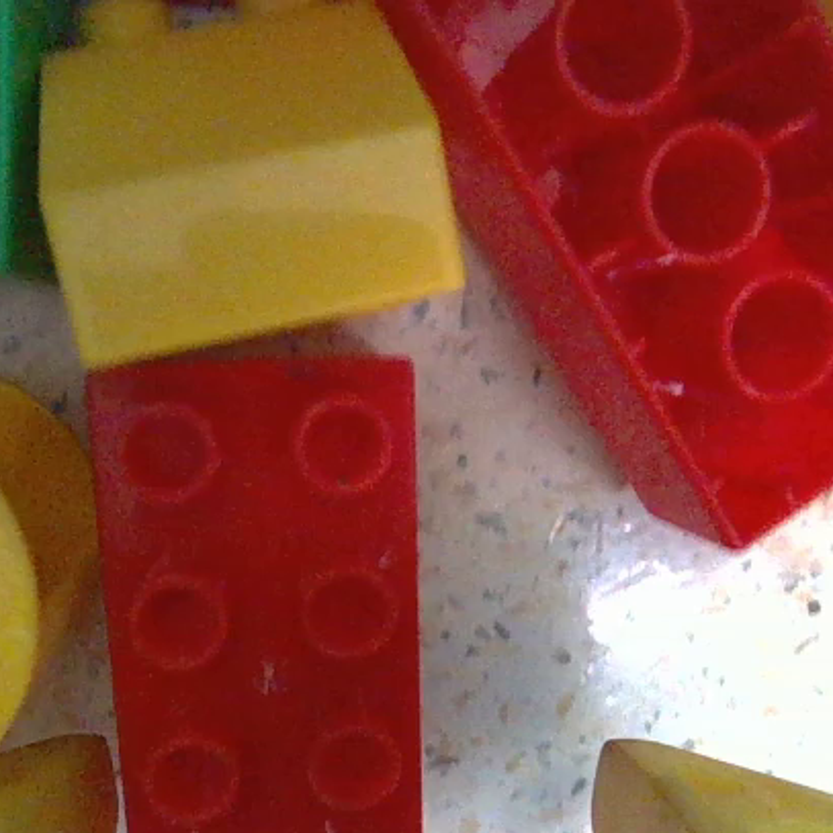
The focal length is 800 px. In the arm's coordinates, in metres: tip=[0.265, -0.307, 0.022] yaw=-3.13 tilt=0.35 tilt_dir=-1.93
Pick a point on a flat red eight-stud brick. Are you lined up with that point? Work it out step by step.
Flat red eight-stud brick: pixel (260, 658)
Spot straight below the gripper: (352, 782)
Gap right in the image: about -0.011 m
Gap up in the image: about 0.019 m
Image right, in the arm's axes = (cos(yaw), sin(yaw)) = (cos(-3.13), sin(-3.13)) = (-1.000, -0.012)
Image up, in the arm's axes = (-sin(yaw), cos(yaw)) = (0.012, -1.000)
Move = gap right * image right + gap up * image up = -0.011 * (-1.000, -0.012) + 0.019 * (0.012, -1.000) = (0.011, -0.019) m
New position = tip + move = (0.265, -0.307) + (0.011, -0.019) = (0.276, -0.326) m
Length of the move = sqrt(0.011^2 + (-0.019)^2) = 0.022 m
Lined up (within 0.02 m)? 0.022 >= 0.02, so no
